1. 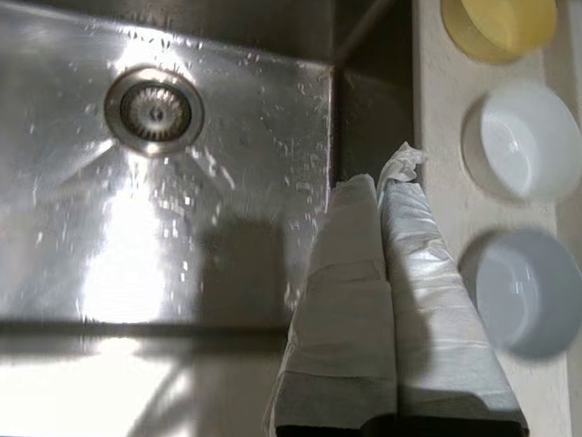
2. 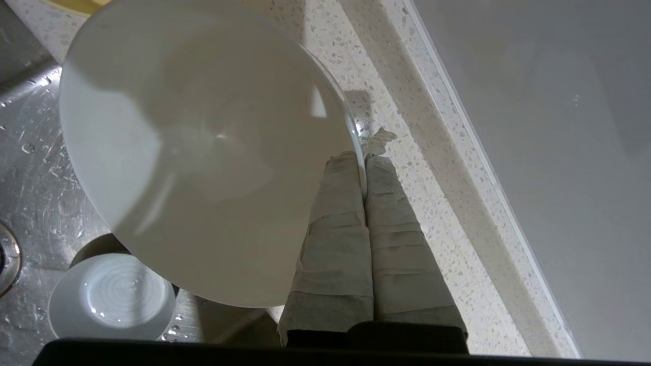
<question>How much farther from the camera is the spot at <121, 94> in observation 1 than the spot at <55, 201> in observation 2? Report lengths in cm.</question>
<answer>23.1</answer>
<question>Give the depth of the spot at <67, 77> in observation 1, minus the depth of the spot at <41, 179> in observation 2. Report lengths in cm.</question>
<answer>22.7</answer>
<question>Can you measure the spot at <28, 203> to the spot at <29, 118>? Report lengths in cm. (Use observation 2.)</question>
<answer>9.6</answer>
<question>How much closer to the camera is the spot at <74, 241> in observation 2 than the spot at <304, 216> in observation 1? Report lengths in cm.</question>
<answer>22.5</answer>
